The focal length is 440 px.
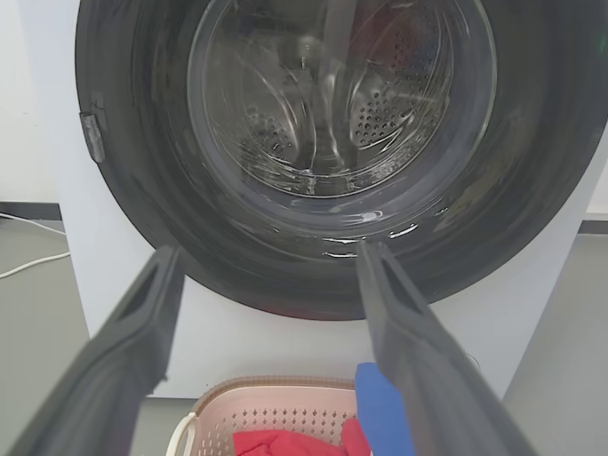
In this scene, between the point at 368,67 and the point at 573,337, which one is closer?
the point at 368,67

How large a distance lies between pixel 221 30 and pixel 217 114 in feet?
0.279

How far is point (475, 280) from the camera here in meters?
0.486

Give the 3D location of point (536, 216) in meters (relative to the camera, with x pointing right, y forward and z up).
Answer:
(0.239, 0.453, 0.012)

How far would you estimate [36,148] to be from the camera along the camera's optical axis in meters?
1.039

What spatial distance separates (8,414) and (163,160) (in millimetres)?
512

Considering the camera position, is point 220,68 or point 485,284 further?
point 485,284

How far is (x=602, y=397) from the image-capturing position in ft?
2.424

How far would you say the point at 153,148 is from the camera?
0.430m

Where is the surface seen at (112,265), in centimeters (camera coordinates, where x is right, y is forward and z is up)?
(-23.5, 52.6, -4.6)

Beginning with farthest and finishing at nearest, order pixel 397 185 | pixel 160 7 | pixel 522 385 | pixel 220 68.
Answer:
1. pixel 522 385
2. pixel 397 185
3. pixel 220 68
4. pixel 160 7

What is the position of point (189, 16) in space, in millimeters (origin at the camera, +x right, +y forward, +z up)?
(-105, 394, 195)

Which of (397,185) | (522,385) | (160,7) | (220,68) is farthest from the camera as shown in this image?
(522,385)

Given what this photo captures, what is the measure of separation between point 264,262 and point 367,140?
184mm

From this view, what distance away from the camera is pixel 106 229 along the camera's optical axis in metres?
0.500

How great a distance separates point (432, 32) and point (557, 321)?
0.732 metres

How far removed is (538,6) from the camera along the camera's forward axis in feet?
1.220

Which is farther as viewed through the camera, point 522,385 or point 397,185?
point 522,385

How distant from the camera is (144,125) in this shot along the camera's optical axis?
1.373ft

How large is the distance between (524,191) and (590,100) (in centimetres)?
10.1

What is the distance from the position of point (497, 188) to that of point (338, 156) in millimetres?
176

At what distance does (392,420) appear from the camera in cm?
47.4

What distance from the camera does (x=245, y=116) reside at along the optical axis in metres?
0.481
